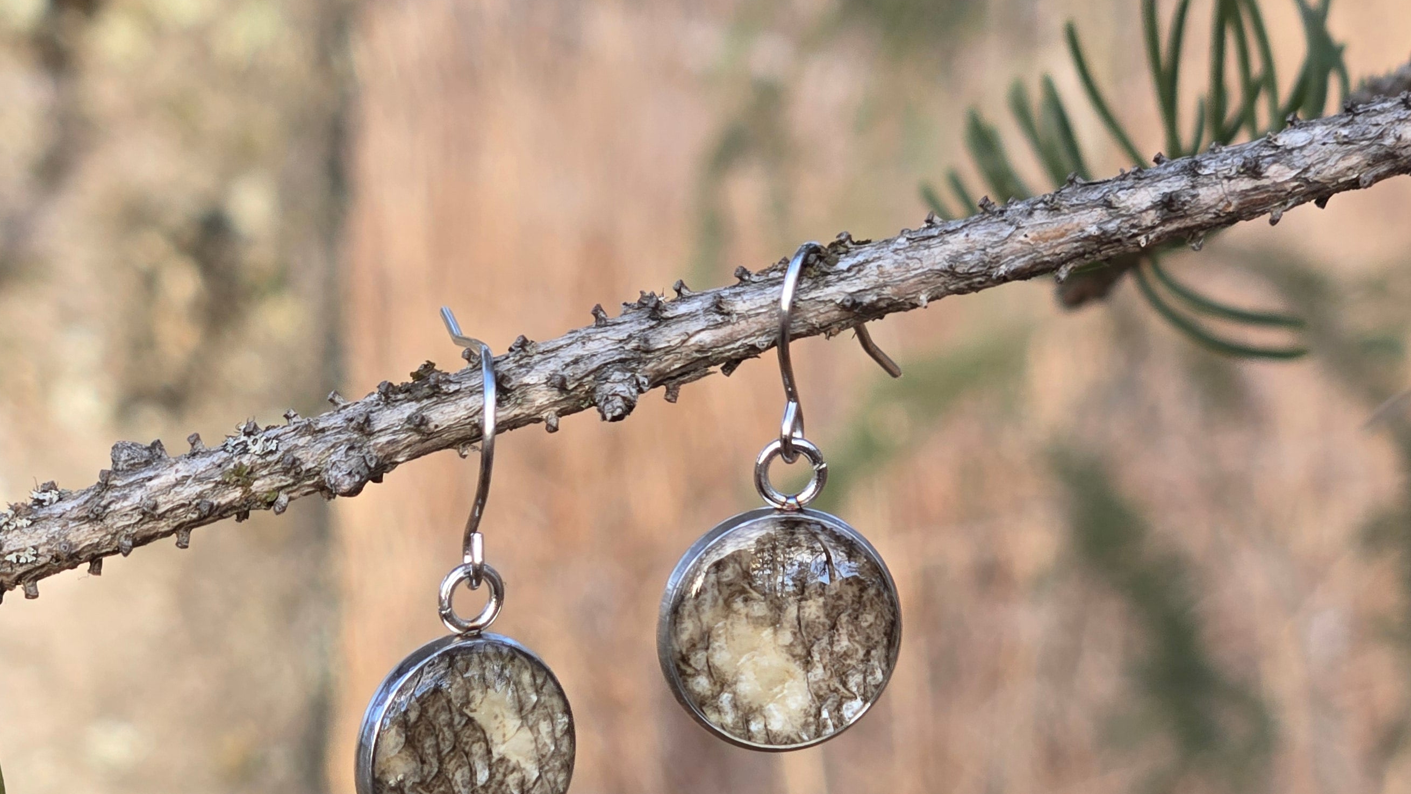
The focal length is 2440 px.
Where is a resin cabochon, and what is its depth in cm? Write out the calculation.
Pixel: (780, 628)
Endpoints: (687, 708), (874, 551)
Size in the image = √((874 − 687)² + (708 − 551)²) = 244 px
Physical size ≈ 1.5 cm
Distance = focal length × physical size / size in the image = 2440 × 1.5 / 244 = 15.0 cm
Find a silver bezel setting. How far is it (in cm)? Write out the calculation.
Pixel: (711, 548)
Endpoints: (683, 708), (846, 520)
Size in the image = √((846 − 683)² + (708 − 520)²) = 249 px
Physical size ≈ 1.5 cm
Distance = focal length × physical size / size in the image = 2440 × 1.5 / 249 = 14.7 cm
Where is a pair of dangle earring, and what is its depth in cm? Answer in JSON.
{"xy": [468, 718], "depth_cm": 14.7}
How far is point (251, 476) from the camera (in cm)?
11.4
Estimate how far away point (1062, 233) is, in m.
0.115
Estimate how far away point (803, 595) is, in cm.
14.7
